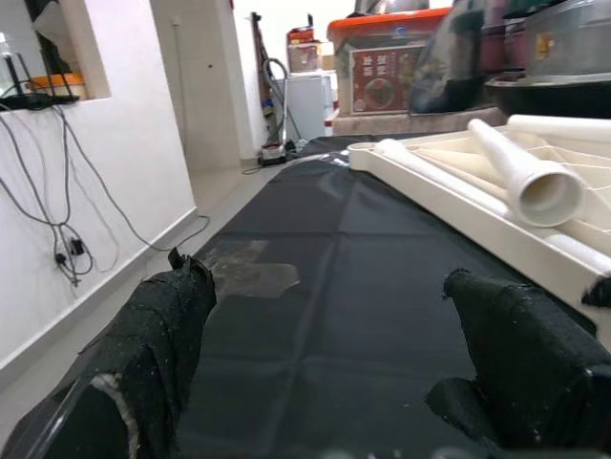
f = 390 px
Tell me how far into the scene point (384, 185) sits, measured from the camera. About 0.567 meters
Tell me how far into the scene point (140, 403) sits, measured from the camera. About 0.064 meters
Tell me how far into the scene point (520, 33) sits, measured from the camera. About 0.991 meters
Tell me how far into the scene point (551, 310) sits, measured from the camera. About 0.073 meters
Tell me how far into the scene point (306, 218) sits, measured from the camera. About 0.469 meters
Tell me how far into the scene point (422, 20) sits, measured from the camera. About 1.111 meters
